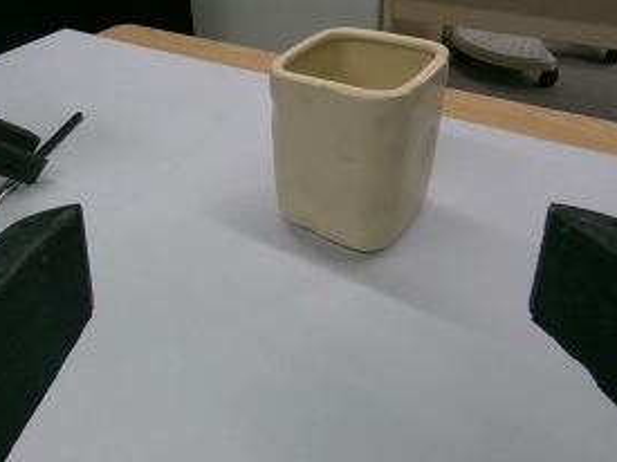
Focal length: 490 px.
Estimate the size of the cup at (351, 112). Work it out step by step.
Physical size ≈ 13.0 cm
Edge pixels: (330, 242), (366, 29)
Size in the image = √((366 − 330)² + (242 − 29)²) = 216 px
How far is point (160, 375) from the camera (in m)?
0.238
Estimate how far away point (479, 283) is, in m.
0.271
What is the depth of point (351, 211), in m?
0.270
